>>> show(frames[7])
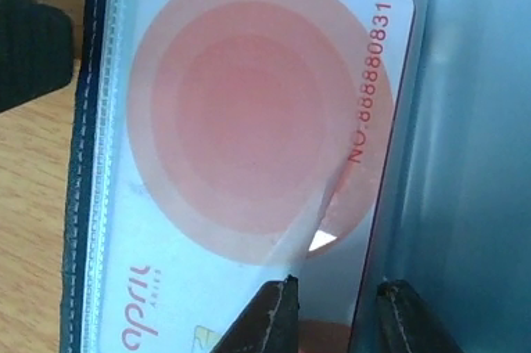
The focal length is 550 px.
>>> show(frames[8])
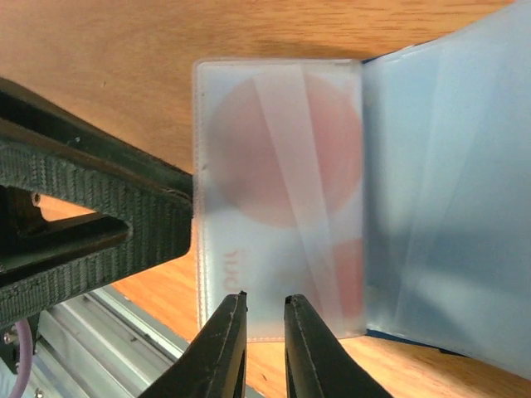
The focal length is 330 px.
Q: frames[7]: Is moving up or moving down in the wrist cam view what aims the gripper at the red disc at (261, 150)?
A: up
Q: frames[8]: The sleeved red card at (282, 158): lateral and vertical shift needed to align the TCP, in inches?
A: right 0.2 inches, then up 1.4 inches
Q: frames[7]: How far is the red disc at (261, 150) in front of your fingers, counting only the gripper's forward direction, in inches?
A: approximately 0.5 inches
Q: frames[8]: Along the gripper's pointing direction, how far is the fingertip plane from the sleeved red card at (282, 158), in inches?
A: approximately 1.3 inches
